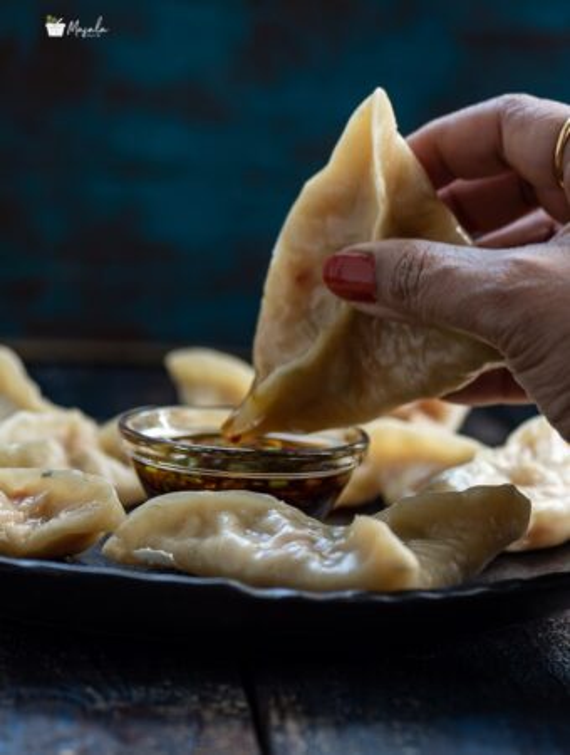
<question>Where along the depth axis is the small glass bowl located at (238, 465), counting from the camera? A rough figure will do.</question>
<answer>~534 mm.</answer>
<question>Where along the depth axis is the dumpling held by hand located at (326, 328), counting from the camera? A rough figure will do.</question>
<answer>~545 mm.</answer>
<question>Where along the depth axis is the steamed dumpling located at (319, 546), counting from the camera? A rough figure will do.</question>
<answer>~475 mm.</answer>
